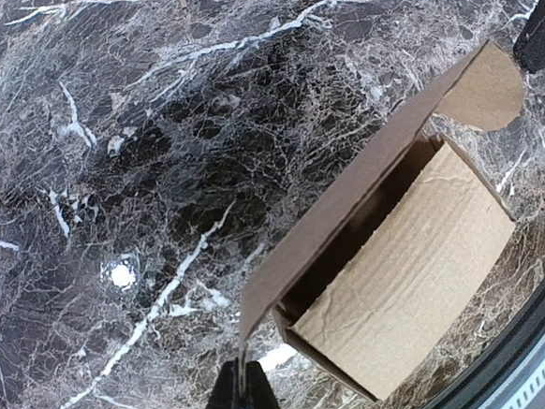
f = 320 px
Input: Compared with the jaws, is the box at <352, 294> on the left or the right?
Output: The box at <352, 294> is positioned to the gripper's right.
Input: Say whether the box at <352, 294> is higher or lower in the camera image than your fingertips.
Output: In the camera image, the box at <352, 294> appears higher than the fingertips.
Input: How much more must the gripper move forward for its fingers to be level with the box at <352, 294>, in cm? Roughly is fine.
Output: Only counting the approach direction, the box at <352, 294> is forward of the fingertip plane by 3 centimeters.
